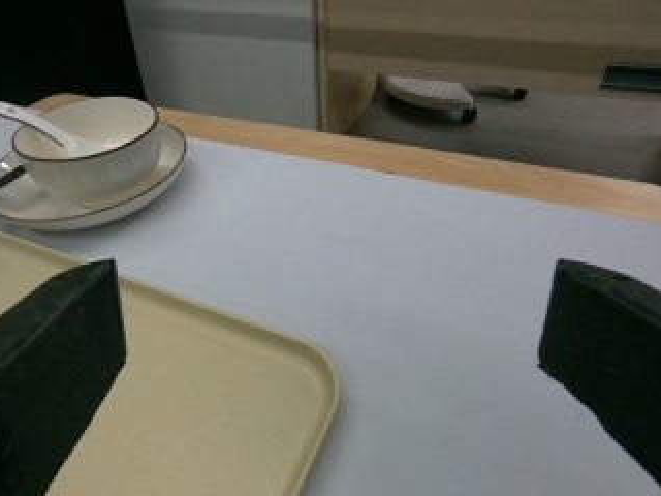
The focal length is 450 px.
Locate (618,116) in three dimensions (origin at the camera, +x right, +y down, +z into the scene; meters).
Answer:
(1.047, -0.480, 1.734)

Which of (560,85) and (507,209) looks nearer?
(507,209)

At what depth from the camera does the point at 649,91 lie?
1.158m

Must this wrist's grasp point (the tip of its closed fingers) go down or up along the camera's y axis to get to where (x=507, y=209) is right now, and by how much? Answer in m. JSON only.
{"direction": "up", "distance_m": 0.039}

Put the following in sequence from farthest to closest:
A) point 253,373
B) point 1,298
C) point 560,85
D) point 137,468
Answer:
point 560,85 > point 1,298 > point 253,373 > point 137,468

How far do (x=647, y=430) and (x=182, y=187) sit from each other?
1.265 ft

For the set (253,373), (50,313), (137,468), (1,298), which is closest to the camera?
(50,313)

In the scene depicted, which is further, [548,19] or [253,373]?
[548,19]

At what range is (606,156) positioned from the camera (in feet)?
4.995

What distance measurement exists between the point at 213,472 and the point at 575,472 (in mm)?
168

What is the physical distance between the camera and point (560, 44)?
115.1 cm

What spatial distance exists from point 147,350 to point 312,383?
102 millimetres

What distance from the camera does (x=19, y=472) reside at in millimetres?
57

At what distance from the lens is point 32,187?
15.45 inches

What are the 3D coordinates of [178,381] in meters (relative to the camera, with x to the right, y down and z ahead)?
(-0.086, 0.075, 0.246)

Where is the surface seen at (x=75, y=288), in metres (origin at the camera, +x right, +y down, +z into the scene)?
(-0.044, 0.007, 0.073)

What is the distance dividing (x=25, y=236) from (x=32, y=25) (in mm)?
1052

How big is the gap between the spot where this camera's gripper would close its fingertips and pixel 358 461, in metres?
0.141

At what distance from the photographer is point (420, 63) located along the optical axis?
4.266 feet

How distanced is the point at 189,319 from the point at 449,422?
16.2 centimetres

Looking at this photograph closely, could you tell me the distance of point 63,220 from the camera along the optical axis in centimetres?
32.0

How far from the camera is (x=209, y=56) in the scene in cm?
148.8

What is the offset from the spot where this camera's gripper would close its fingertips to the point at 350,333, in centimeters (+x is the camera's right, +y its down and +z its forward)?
(1.3, 4.4, 16.3)

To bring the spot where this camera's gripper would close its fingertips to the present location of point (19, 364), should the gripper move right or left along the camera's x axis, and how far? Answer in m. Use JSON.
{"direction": "left", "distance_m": 0.041}

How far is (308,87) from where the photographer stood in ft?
4.761

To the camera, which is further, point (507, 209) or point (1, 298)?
point (507, 209)

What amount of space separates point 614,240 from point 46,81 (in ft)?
4.434
